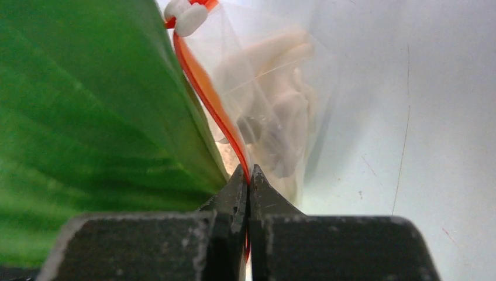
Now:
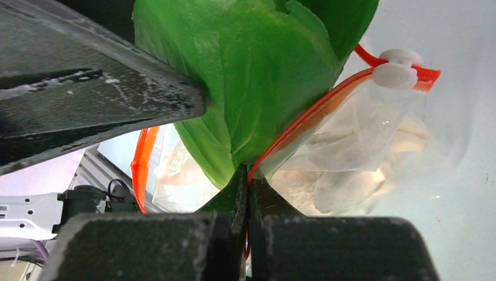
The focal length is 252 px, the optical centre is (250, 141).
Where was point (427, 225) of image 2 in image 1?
[433, 241]
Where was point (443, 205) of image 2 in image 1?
[448, 212]
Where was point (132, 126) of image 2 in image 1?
moved
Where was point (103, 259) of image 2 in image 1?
on the gripper
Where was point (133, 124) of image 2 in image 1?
moved
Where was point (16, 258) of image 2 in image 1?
out of view
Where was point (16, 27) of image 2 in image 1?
out of view
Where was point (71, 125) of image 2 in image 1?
out of view
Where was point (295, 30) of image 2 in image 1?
out of view
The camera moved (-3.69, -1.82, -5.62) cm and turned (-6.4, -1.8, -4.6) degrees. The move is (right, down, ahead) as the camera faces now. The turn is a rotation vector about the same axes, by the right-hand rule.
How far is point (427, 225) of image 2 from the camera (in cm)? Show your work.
In image 1: (433, 241)
Lens distortion: small
With the camera's turn undone = (433, 241) rotated by (6.4, 1.8, 4.6) degrees = (430, 226)
Disparity in x = 430 - 427 = 3 px, too small to triangulate
Depth ≈ 26.6 cm
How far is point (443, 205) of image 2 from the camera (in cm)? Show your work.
In image 1: (448, 212)
Lens distortion: small
With the camera's turn undone = (448, 212) rotated by (6.4, 1.8, 4.6) degrees = (450, 200)
Disparity in x = 450 - 443 = 7 px, too small to triangulate
Depth ≈ 26.4 cm
